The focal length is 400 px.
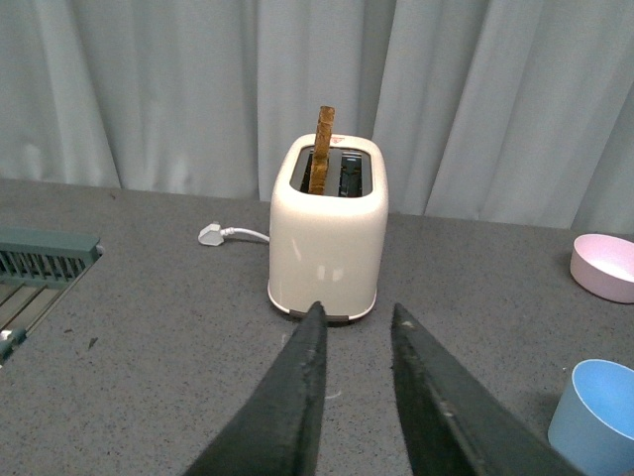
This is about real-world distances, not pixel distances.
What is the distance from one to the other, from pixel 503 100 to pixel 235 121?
42.9cm

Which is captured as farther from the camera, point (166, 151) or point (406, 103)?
point (166, 151)

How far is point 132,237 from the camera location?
616 millimetres

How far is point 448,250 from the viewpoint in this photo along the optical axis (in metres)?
0.635

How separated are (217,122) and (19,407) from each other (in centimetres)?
48.4

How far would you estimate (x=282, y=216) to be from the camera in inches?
16.07

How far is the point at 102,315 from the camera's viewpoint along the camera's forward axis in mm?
473

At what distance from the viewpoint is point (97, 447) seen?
342 mm

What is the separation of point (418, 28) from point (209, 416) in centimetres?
56.3

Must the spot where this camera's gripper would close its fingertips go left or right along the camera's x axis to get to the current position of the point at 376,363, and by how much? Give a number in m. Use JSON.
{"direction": "right", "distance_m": 0.057}

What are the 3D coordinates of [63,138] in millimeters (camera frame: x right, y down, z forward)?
(-454, -190, 704)

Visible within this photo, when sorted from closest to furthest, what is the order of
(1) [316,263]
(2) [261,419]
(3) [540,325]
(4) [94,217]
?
(2) [261,419], (1) [316,263], (3) [540,325], (4) [94,217]

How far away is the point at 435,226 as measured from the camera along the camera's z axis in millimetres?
697

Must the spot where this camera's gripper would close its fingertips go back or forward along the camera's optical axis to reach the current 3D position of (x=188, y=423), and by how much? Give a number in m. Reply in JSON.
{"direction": "forward", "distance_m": 0.263}

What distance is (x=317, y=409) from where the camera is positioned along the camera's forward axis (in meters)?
0.078

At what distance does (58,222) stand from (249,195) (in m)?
0.318

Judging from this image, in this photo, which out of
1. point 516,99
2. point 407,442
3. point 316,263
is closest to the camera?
point 407,442

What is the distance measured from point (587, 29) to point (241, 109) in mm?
522

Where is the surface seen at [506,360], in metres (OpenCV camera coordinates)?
(0.219, 0.134, 0.452)

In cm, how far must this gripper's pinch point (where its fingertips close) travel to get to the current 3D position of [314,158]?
31.5

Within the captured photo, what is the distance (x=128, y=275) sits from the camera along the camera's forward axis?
1.770ft

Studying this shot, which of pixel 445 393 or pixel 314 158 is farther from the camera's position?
pixel 314 158

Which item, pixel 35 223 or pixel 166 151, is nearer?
pixel 35 223

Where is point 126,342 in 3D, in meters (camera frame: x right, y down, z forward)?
(-0.213, 0.110, 0.441)

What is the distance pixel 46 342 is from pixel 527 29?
72.7 centimetres

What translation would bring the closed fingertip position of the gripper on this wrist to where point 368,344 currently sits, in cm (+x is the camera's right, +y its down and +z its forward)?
(5.0, 9.8, 35.7)

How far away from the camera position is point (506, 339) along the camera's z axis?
0.479 m
